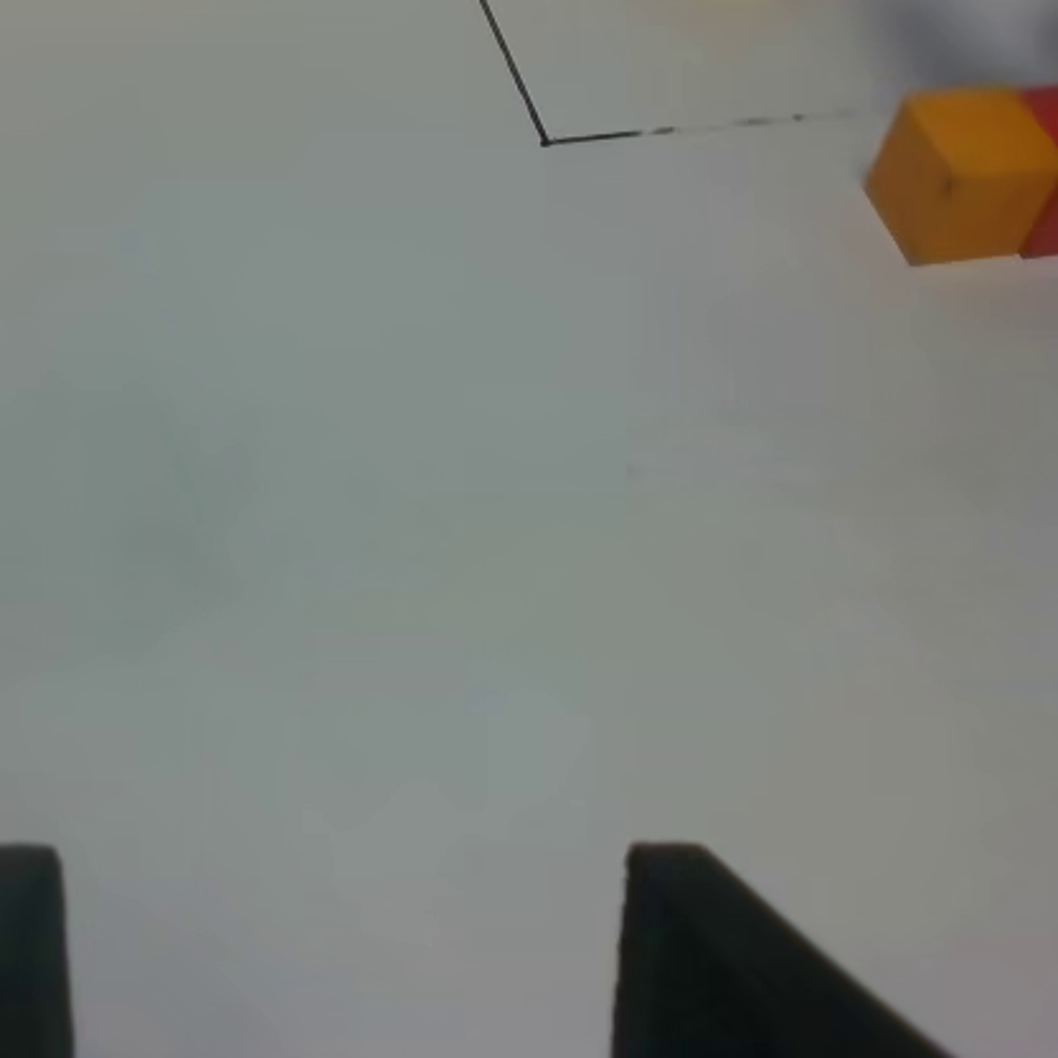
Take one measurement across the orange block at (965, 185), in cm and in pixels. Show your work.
Real size ≈ 5.4 cm
Opposite edges: (958, 92), (972, 257)
Size in pixels = √((972 − 958)² + (257 − 92)²) = 166 px
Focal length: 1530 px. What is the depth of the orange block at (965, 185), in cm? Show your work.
Depth = focal length × real size ÷ size in pixels = 1530 × 5.4 ÷ 166 = 49.8 cm
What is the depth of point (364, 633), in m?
0.419
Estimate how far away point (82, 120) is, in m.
0.544
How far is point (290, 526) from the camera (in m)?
0.440
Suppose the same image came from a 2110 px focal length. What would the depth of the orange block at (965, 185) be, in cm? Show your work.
Depth = focal length × real size ÷ size in pixels = 2110 × 5.4 ÷ 166 = 68.6 cm
